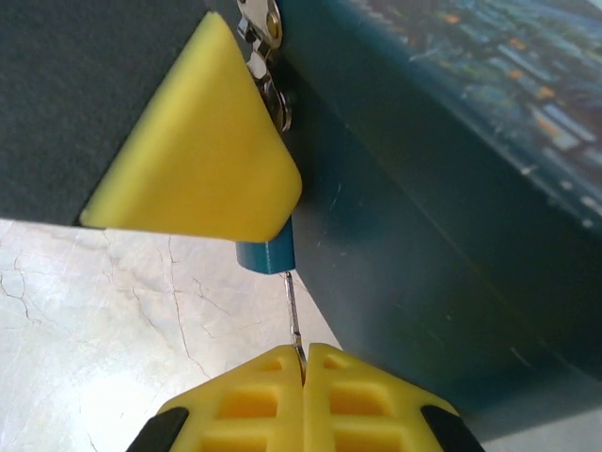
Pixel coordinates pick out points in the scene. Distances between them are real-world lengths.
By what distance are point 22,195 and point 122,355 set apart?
13.7cm

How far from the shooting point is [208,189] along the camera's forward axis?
57 millimetres

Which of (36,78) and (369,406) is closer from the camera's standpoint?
(36,78)

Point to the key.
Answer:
(293,311)

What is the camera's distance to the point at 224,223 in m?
0.064

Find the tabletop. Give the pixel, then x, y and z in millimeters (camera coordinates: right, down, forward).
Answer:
[132,320], at (-74, 42, 166)

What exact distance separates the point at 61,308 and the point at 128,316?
0.037 m

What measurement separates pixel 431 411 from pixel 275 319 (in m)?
0.099

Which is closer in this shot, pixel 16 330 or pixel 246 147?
pixel 246 147

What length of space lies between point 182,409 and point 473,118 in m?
0.063

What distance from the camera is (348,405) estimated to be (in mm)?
72

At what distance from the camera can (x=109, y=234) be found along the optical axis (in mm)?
189

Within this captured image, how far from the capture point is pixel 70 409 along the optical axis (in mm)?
154

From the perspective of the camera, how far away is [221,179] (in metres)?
0.058

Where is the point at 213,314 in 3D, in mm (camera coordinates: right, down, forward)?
(-36, 38, 161)

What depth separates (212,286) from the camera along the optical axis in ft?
0.546

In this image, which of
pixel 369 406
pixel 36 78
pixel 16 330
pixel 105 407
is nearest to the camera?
pixel 36 78

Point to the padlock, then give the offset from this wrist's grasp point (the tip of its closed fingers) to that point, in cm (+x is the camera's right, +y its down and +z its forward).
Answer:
[266,254], offset (-0.8, -2.9, -1.2)

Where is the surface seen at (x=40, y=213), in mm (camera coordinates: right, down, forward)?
(-32, -2, 45)

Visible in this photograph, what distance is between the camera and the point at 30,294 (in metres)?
0.182
